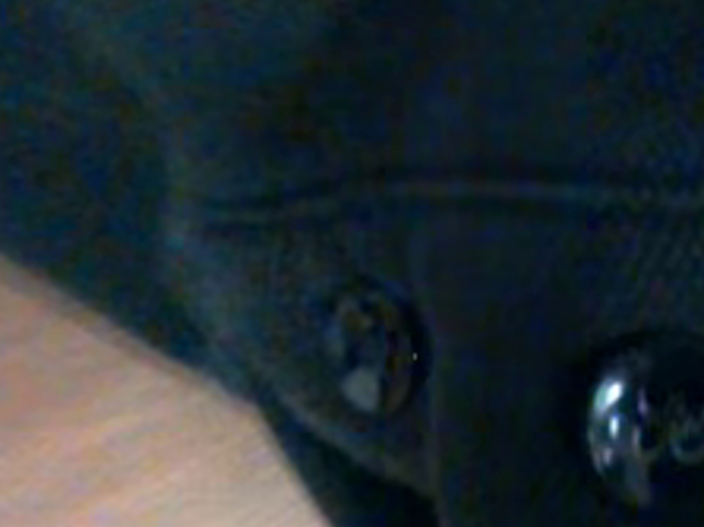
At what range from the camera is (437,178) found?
0.109m

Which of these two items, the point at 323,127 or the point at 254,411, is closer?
the point at 323,127

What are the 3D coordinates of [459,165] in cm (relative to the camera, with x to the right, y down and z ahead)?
(1.1, -1.0, 10.7)

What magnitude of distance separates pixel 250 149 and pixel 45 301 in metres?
0.056

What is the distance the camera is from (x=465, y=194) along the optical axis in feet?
0.349

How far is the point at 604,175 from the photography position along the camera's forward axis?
0.323 ft

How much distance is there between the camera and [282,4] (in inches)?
5.25

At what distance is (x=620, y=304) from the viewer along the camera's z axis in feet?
0.315

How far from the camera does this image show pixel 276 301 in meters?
0.126

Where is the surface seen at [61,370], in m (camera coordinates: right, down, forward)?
(-0.043, 0.016, 0.171)

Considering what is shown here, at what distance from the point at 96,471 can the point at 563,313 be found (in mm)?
98

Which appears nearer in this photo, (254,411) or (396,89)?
(396,89)

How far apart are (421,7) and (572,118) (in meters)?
0.029

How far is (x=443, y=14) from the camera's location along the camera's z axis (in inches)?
4.71

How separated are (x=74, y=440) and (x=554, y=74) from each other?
102 mm

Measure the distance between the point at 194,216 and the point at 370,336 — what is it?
0.030 m

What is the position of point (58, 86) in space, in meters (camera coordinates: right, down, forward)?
(-0.043, -0.027, 0.166)

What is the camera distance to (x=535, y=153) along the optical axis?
0.103 meters

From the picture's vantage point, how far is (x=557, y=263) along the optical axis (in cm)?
9.9
